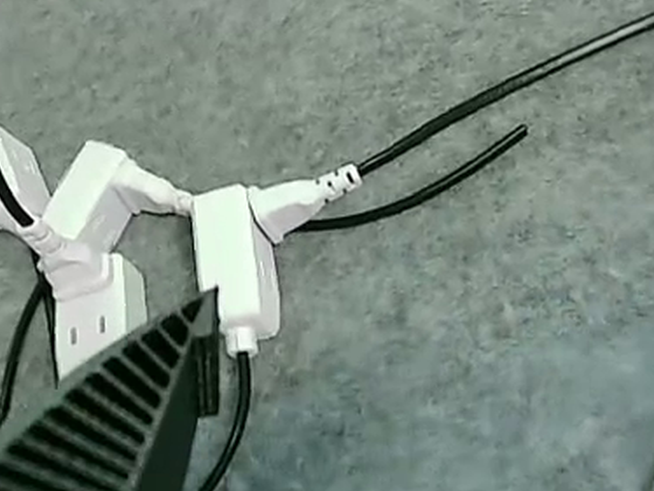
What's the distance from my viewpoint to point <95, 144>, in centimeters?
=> Approximately 31.0 centimeters.
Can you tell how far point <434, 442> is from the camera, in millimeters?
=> Looks like 234 millimeters.
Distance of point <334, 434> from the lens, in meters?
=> Close to 0.245 meters.
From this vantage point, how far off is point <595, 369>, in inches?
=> About 9.1 inches from the camera.
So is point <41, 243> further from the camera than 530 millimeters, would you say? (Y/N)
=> N.
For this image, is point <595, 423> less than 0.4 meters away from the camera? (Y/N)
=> Y.
